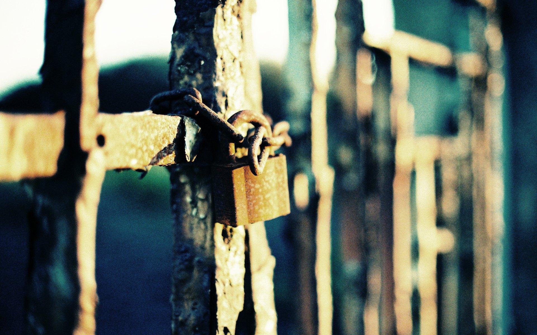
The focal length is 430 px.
The real width of the rusty padlock is roughly 2 inches.
Lengthwise, the rusty padlock comes in at around 3 inches.
From the lens, the rusty padlock is about 10 inches away.
The distance between the lens and the padlock shackle is 10 inches.
